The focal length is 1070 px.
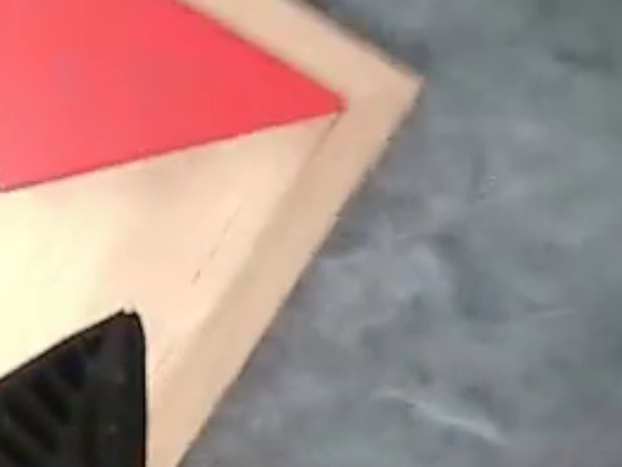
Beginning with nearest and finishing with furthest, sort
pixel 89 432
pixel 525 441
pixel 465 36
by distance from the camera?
pixel 89 432 < pixel 465 36 < pixel 525 441

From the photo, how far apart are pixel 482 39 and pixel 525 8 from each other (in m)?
0.010

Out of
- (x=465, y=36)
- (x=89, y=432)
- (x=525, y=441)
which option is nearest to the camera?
(x=89, y=432)

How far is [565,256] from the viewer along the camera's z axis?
0.226 metres

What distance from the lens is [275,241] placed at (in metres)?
0.216

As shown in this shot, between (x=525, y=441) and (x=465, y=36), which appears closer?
(x=465, y=36)

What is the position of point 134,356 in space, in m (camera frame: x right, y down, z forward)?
(-0.020, 0.014, 0.119)

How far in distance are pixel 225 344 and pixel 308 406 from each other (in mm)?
25

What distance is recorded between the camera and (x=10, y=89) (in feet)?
0.666

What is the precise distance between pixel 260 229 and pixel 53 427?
0.115 metres

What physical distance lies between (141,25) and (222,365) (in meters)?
0.071

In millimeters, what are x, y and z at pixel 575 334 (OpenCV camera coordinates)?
(55, 21, 230)

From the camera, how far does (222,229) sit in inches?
8.62

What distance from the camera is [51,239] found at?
21.8 cm

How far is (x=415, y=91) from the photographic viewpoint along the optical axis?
20.8cm

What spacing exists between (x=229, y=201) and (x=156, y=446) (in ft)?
0.177

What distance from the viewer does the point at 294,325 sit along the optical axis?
0.227m

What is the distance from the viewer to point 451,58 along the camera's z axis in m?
0.215

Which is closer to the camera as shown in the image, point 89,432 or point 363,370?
point 89,432

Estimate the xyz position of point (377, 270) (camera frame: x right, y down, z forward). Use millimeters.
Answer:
(14, 8, 224)

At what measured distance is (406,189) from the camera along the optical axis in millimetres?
221

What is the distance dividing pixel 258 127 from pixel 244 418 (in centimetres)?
6.5
